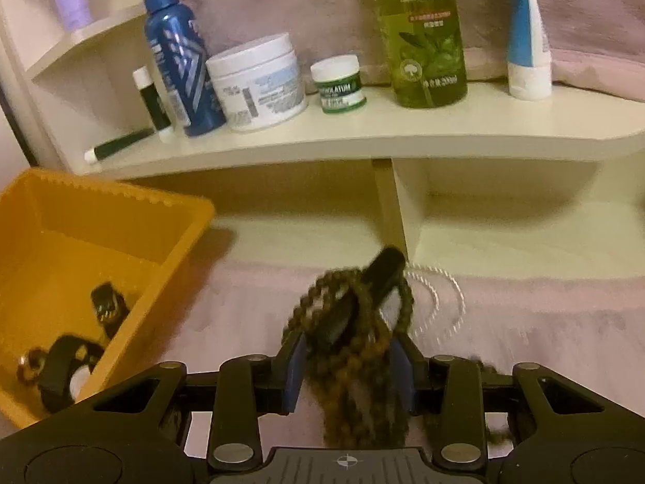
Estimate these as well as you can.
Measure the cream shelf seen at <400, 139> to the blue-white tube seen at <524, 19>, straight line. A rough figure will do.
That's roughly 4 inches.
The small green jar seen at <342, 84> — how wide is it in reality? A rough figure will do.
The small green jar seen at <342, 84>: about 1 inch.
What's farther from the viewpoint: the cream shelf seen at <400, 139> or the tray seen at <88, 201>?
Looks like the tray.
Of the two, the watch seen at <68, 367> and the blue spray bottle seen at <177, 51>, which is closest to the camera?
The watch is in front.
